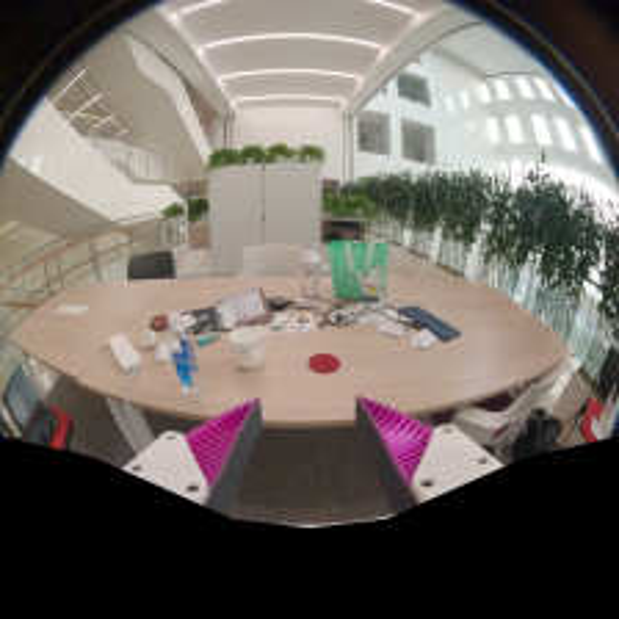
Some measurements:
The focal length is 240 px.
What's the distance from my viewpoint to the spot at (214, 216)? No need to be exact. Tell me briefly. Answer: Roughly 297 cm.
Tell me the distance from the viewpoint to the spot at (313, 291). No need to be exact. Tell me briefly. Answer: I'd estimate 106 cm.
What's the depth of the spot at (391, 313) in this frame? No need to be exact. Tell me briefly. Answer: The camera is 96 cm from the spot at (391, 313).
Is the spot at (357, 509) located more distant from the camera compared to the spot at (283, 192)? (Y/N) Answer: N
camera to the spot at (266, 344) distance pls
No need to be exact. Tell me briefly. Answer: Its depth is about 75 cm.
